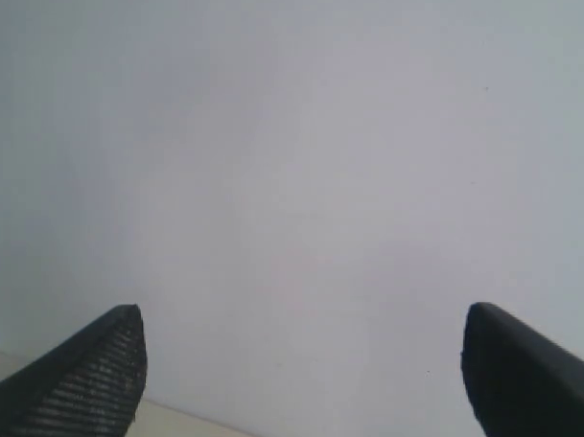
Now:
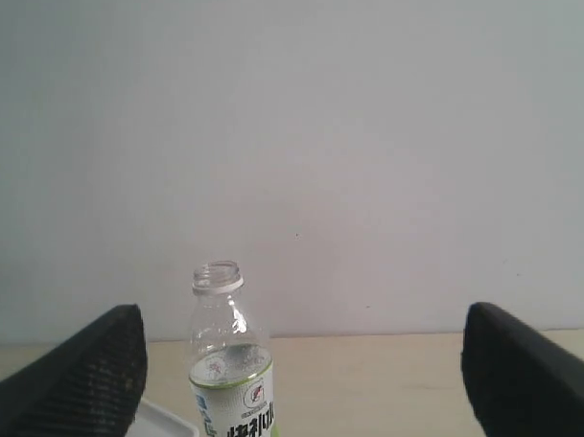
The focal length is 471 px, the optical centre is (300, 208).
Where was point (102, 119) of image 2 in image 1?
[252, 199]
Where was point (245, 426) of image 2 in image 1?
out of view
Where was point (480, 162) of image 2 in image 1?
out of view
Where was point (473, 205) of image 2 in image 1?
out of view
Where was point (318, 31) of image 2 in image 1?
[501, 154]
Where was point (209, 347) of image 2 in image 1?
out of view
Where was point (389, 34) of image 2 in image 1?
out of view
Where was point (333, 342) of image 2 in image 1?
out of view
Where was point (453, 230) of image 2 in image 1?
out of view
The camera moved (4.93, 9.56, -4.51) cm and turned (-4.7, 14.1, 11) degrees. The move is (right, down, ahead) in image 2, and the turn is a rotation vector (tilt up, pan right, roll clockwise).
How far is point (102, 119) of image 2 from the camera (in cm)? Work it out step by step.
Same point in image 1: (252, 199)
Lens distortion: small
With the camera's turn undone = (252, 199) rotated by (4.7, -14.1, -11) degrees = (125, 180)
Shift in y = 180 - 119 = 61 px
Pixels from centre = 180 - 208 = -28 px
Depth = (focal length * move down - pixels from centre * move ahead) / shift = (471 * 9.56 - (-28) * (-4.51)) / 61 = (4502.76 - 126.28) / 61 = 4376.48 / 61 = 71.7 cm
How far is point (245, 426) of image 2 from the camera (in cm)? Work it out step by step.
Same point in image 1: out of view, so can't triangulate
Depth by eye ≈ 37.2 cm
